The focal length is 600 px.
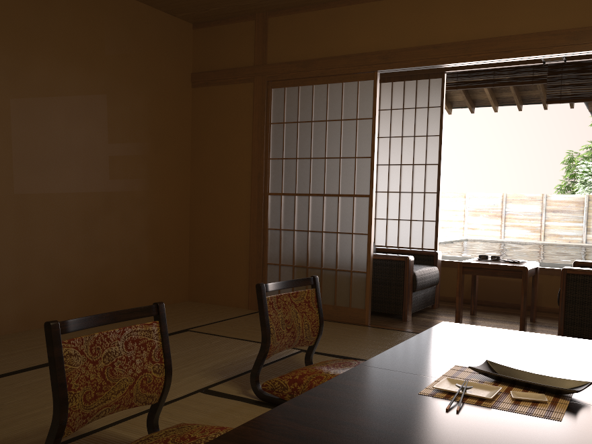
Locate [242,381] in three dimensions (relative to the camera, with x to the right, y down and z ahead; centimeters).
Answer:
(-27, 82, 304)

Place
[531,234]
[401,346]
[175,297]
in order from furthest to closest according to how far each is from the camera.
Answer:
[531,234] → [175,297] → [401,346]

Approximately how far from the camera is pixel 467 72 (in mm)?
5890

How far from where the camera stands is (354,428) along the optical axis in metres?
1.48

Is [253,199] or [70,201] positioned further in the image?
[253,199]

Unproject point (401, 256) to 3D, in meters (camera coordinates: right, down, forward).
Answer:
(0.85, 0.28, 4.79)

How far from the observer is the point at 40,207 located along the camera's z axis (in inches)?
164

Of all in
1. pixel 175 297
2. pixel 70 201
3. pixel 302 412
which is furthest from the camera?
pixel 175 297

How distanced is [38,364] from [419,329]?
2.64 meters

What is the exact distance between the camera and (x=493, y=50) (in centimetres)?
406

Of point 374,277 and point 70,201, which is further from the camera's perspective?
point 374,277

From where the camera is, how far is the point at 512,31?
4004 mm

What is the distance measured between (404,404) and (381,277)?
3.23 m

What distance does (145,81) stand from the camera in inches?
195

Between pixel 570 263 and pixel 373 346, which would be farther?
pixel 570 263

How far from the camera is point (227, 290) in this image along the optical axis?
525 centimetres

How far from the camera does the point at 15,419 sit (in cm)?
244

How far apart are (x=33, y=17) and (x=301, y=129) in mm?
5053

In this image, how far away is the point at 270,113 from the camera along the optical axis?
16.5ft

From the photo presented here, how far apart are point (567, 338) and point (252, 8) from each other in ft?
11.8

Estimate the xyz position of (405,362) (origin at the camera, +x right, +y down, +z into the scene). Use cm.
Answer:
(40, 51, 214)

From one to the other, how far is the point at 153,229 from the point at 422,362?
3418 mm

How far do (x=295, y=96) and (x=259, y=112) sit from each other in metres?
3.94
